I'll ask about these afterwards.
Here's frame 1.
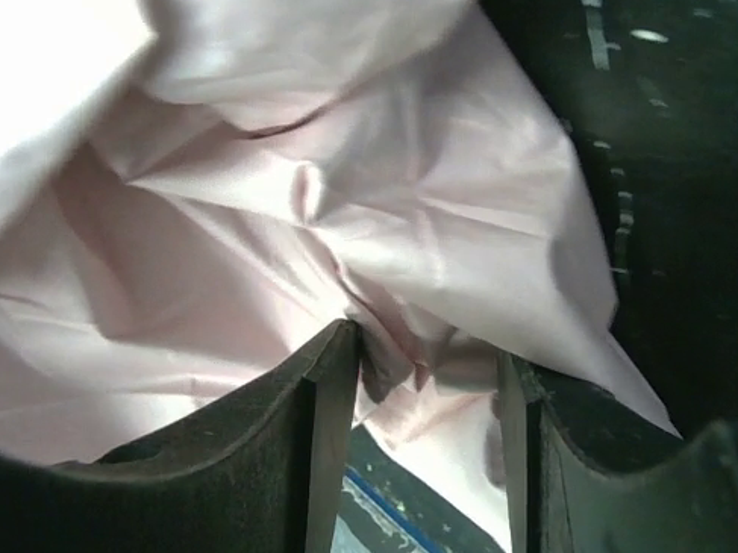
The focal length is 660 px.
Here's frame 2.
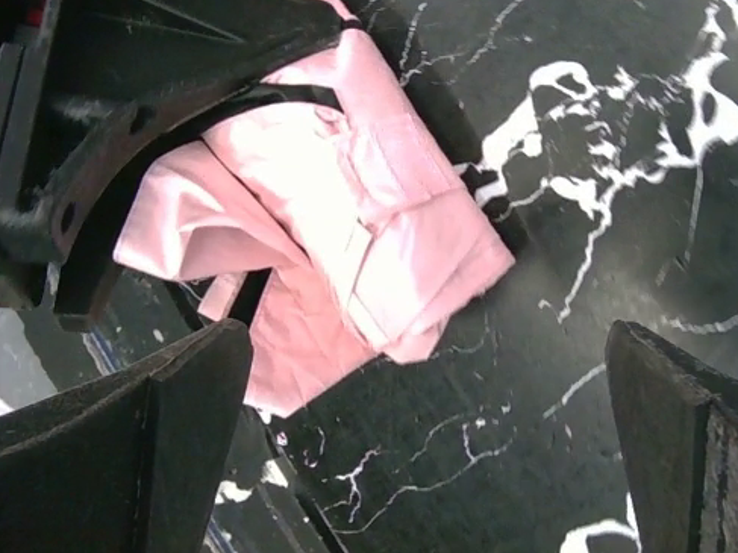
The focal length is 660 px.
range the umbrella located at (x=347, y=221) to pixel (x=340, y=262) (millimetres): 13
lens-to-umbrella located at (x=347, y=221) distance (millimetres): 208
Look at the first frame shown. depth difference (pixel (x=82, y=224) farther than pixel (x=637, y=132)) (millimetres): 42
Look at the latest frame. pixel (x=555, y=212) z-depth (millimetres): 227
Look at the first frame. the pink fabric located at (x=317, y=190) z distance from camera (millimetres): 114
